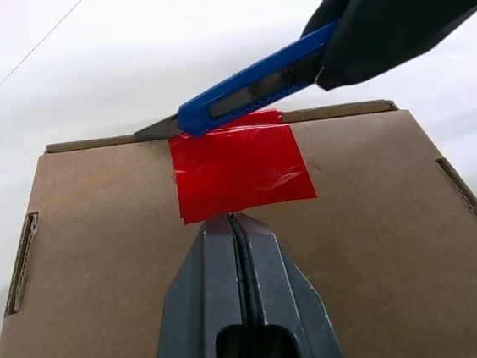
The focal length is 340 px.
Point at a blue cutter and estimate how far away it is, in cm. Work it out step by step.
Pixel: (250, 85)
Edges: (234, 76), (253, 111)
Span in pixels = sqrt((253 - 234)**2 + (111 - 76)**2) = 40 px
Real span ~ 1.4 cm
Distance from the camera = focal length * real span / span in pixels = 340 * 1.4 / 40 = 11.9 cm
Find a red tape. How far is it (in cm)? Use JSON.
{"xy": [242, 173], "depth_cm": 12.6}
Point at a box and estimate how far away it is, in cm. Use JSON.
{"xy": [130, 279], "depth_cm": 10.0}
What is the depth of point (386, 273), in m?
0.099
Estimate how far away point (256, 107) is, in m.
0.123
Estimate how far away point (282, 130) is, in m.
0.139
